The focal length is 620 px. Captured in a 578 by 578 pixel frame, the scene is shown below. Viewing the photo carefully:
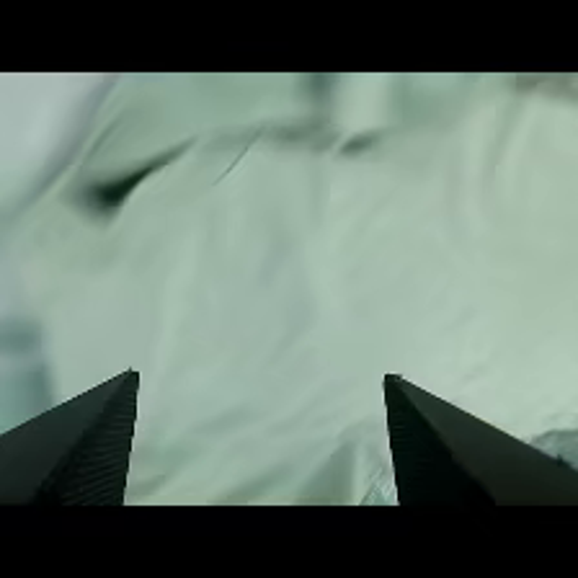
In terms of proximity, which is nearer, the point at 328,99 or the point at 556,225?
the point at 328,99

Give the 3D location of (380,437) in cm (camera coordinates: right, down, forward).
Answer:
(7.8, 9.7, 43.5)

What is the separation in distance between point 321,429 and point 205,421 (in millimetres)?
93

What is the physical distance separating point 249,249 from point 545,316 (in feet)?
1.07

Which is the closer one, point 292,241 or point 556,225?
point 292,241

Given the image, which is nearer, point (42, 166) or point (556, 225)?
point (42, 166)

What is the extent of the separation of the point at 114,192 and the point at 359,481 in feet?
0.92

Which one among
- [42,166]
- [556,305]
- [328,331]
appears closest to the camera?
[42,166]

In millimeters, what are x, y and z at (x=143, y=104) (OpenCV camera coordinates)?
(-51, -79, 252)

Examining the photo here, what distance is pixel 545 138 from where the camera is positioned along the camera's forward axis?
1.411 ft

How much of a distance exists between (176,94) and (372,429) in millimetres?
264

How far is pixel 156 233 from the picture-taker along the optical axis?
274 mm

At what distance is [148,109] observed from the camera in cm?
25.4

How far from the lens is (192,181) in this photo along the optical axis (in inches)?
10.93

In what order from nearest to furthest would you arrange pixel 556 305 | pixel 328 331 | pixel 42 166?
1. pixel 42 166
2. pixel 328 331
3. pixel 556 305

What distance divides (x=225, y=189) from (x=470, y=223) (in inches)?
7.80

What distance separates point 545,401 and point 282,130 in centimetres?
41.8

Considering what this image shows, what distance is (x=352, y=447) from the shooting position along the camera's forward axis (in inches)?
16.40

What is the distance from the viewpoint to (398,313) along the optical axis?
39.8 centimetres

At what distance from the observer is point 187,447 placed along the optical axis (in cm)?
32.6

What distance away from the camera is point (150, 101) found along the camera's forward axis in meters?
0.25

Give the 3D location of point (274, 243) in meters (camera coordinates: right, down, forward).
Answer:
(0.003, -0.028, 0.317)

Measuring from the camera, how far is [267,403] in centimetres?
35.0
